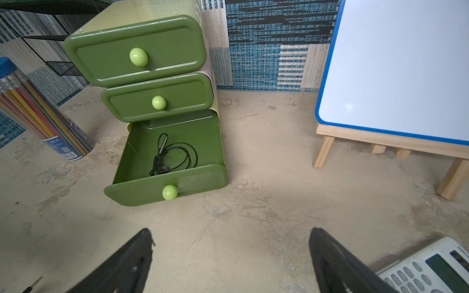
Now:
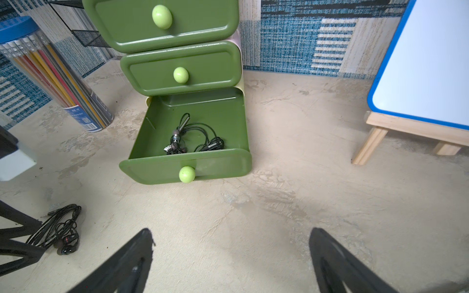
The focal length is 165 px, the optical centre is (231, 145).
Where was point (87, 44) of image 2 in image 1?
[62, 73]
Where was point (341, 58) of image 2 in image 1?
[301, 76]
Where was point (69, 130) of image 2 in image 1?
[47, 161]
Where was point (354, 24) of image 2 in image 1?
[306, 49]
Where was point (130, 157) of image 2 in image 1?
[115, 182]
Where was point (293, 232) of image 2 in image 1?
[267, 232]
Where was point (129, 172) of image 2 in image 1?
[114, 196]
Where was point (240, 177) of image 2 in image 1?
[219, 189]
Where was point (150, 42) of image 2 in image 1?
[128, 77]
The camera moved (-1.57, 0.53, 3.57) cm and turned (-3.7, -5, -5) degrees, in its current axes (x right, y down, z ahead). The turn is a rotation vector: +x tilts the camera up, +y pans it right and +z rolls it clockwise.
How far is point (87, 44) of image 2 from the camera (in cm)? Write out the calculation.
In image 1: (62, 73)
Lens distortion: small, but non-square pixels can throw off triangulation
Depth by eye ~ 54.0 cm
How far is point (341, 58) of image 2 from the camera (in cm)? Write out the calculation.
In image 1: (301, 76)
Lens distortion: small, but non-square pixels can throw off triangulation
Depth by eye ~ 41.2 cm
